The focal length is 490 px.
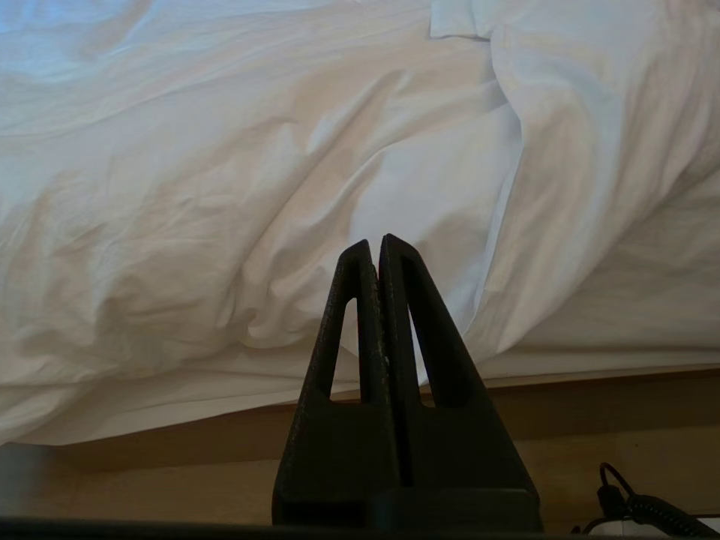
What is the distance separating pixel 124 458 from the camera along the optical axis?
2.540 ft

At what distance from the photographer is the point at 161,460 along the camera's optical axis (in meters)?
0.771

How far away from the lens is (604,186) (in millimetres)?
339

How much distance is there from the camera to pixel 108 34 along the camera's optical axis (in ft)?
1.956

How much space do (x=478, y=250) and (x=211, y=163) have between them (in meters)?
0.201

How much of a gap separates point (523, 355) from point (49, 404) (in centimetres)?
44.9

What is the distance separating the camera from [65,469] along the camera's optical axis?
792 millimetres

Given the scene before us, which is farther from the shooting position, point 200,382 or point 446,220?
point 200,382

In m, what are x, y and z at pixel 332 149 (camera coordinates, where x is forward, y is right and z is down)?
(0.374, -0.021, -0.092)

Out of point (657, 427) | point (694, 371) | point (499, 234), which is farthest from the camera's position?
point (657, 427)

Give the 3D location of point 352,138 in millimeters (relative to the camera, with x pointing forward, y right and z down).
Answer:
(378, -6, -101)

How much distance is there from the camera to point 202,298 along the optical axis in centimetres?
36.3

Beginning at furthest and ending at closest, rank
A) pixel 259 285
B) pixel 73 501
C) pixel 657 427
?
pixel 73 501, pixel 657 427, pixel 259 285

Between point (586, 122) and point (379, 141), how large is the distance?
0.144 m

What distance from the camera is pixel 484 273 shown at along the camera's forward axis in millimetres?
330

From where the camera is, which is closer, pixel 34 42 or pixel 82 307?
pixel 82 307

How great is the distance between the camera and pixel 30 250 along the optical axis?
13.58 inches

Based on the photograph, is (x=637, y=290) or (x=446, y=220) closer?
(x=446, y=220)

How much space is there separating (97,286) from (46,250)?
4.5 cm

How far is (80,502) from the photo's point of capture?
0.762 meters

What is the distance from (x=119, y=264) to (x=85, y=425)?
0.279m

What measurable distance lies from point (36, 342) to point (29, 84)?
303mm

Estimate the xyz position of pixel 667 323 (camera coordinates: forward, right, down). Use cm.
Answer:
(48.8, 29.7, 5.2)
